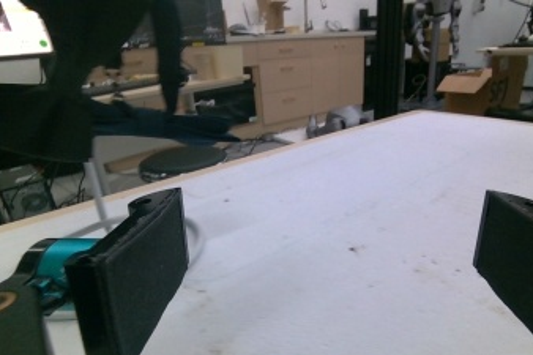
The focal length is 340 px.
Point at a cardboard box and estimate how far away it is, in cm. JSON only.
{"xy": [481, 90], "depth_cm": 207.9}
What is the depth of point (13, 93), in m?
0.18
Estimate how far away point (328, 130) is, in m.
2.64
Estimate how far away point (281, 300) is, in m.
0.22
